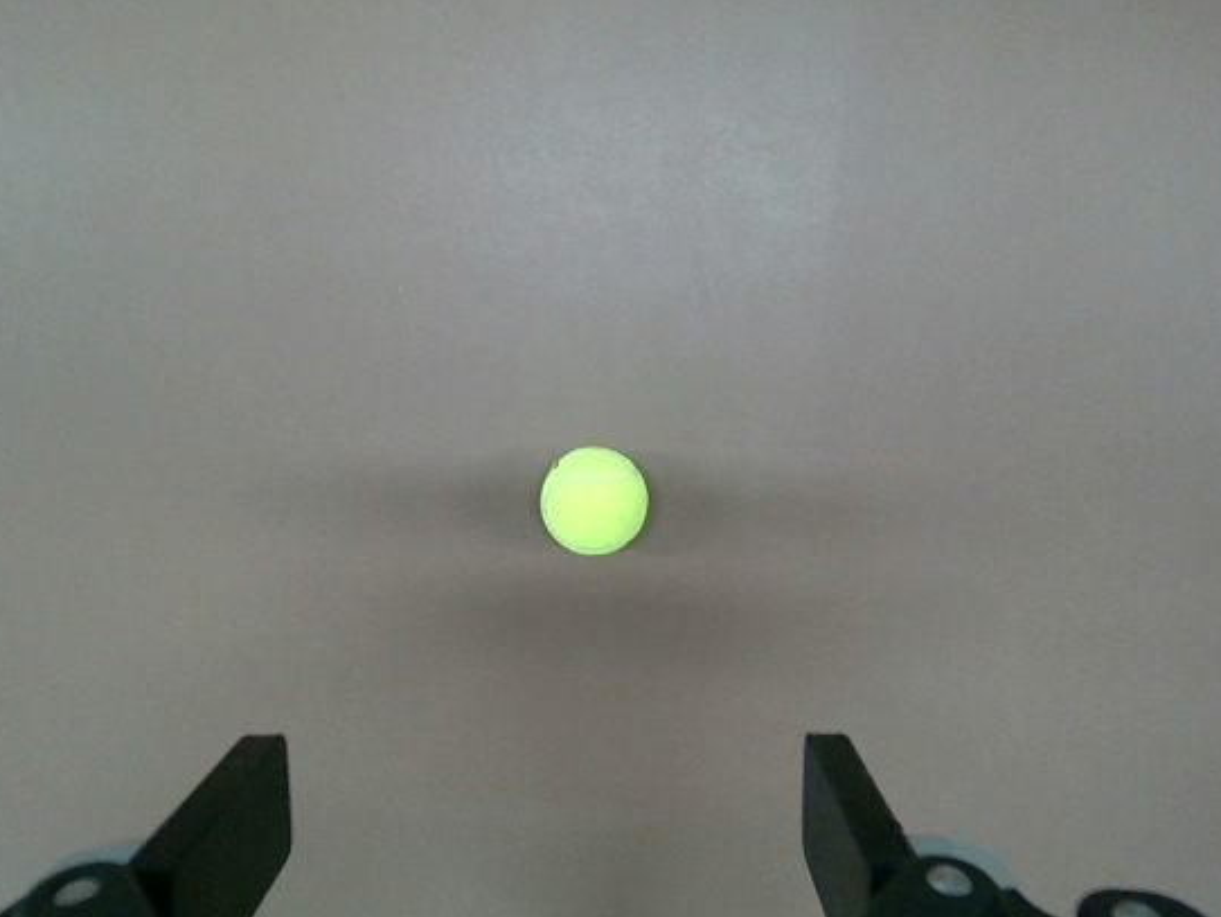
Please check if the tennis ball's width goes beyond 1 inch. Write 1 for yes and 0 for no.

1

depth of the tennis ball
[inches] Answer in a sentence.

The camera is 17.9 inches from the tennis ball.

